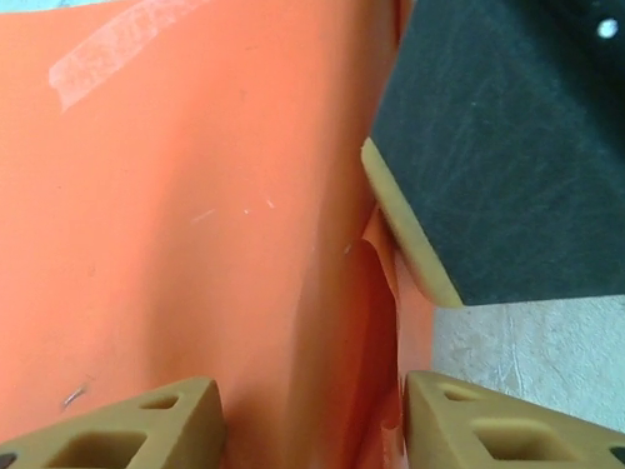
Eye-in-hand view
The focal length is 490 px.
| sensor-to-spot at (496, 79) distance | 6.8 cm |
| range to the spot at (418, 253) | 8.7 cm |
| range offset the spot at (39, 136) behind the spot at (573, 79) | 7.3 cm |
